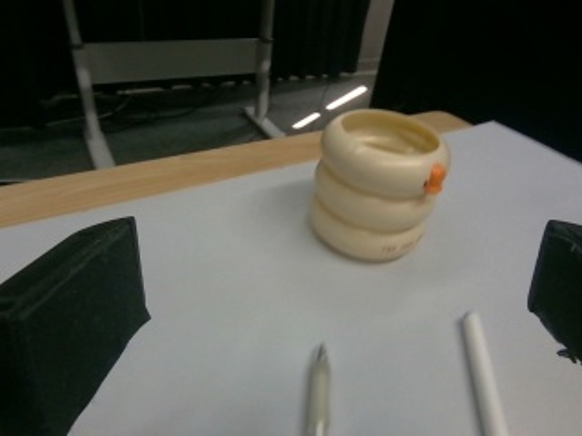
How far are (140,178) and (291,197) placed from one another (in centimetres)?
16.8

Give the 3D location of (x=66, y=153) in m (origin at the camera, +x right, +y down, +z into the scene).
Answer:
(-0.886, -0.255, 1.560)

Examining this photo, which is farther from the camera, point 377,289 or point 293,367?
point 377,289

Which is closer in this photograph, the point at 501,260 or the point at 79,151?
the point at 501,260

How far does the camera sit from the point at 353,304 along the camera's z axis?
29.3 centimetres

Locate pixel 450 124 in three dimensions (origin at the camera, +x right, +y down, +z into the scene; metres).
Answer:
(0.264, -0.155, 0.647)

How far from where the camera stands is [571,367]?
269 mm

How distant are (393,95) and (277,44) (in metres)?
1.104

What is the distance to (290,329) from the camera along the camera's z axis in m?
0.268

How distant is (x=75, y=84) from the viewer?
172.2 centimetres

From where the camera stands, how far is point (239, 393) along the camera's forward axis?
229 mm

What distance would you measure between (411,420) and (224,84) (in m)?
2.288

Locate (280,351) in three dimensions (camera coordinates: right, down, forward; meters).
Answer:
(-0.006, 0.086, 0.254)

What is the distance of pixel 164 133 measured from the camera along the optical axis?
5.778ft

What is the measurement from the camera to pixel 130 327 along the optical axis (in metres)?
0.082

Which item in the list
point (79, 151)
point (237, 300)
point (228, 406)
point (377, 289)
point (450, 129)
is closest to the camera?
point (228, 406)

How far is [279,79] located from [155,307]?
93.99 inches

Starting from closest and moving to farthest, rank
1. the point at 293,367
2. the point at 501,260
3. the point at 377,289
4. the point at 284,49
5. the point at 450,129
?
the point at 293,367 < the point at 377,289 < the point at 501,260 < the point at 450,129 < the point at 284,49

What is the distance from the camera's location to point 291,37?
7.691 ft

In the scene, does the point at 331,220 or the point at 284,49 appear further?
the point at 284,49

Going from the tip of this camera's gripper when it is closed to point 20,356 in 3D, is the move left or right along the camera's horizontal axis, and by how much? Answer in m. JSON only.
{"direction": "left", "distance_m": 0.051}

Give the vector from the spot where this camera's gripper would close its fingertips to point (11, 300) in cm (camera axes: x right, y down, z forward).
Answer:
(-5.3, 0.5, -5.5)

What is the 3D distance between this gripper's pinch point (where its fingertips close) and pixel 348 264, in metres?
0.220

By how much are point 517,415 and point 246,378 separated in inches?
6.58

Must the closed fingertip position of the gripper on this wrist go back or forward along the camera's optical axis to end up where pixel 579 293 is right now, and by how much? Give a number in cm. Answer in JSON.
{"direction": "back", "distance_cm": 3.8}

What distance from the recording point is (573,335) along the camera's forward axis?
0.076 meters

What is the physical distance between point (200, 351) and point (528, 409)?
0.207m
